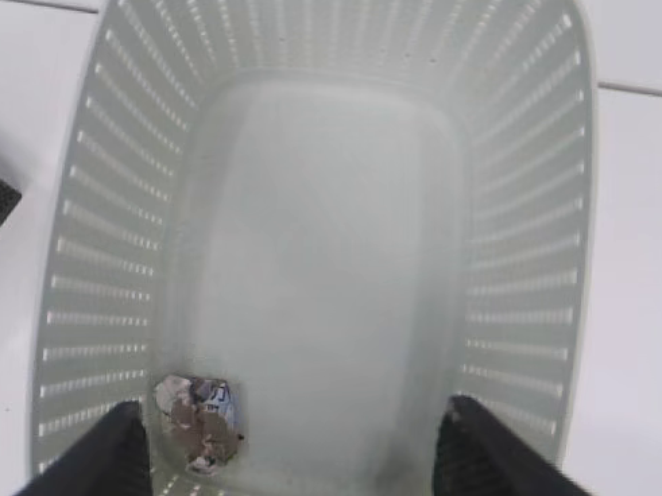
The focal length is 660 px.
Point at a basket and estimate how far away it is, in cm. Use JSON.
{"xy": [324, 206], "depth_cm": 28.6}
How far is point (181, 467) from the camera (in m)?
0.27
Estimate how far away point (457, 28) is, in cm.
24.6
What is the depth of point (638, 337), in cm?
27.9
